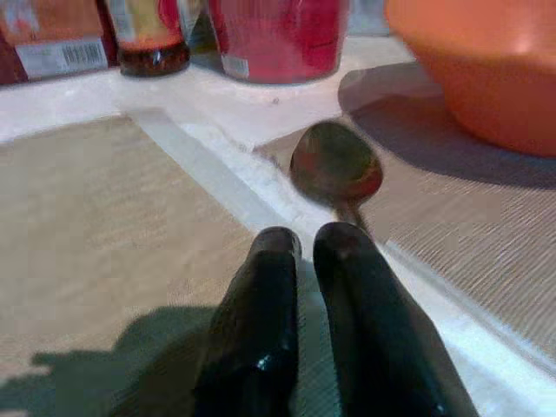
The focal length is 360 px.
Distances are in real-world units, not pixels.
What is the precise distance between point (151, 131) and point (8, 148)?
82 millimetres

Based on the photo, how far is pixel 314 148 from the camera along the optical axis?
187 mm

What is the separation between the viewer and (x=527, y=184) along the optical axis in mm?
162

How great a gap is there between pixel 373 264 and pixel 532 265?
0.087 m

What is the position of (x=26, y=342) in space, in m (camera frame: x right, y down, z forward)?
(-0.079, 0.041, 0.108)

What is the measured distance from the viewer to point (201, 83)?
29.3 cm

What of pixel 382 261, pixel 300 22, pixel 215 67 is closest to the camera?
pixel 382 261

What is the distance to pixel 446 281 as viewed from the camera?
0.122m

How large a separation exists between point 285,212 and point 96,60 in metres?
0.275

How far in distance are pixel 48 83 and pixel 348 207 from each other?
0.298 m

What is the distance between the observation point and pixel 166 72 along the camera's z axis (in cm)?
30.9

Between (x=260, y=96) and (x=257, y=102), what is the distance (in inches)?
0.47

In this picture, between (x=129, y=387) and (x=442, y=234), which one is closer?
(x=129, y=387)

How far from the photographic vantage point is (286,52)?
10.43 inches

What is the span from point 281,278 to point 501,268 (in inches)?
3.79

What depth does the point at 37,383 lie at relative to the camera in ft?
0.324

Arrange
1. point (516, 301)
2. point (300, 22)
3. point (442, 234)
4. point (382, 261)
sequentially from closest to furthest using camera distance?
point (382, 261)
point (516, 301)
point (442, 234)
point (300, 22)

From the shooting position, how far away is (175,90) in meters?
0.282

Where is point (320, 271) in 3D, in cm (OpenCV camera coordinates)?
(1.0, 1.6, 9.4)

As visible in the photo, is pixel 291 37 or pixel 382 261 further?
pixel 291 37

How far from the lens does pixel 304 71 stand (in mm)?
277

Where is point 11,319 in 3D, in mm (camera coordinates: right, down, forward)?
(-88, 36, 115)

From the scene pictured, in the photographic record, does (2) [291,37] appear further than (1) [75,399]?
Yes
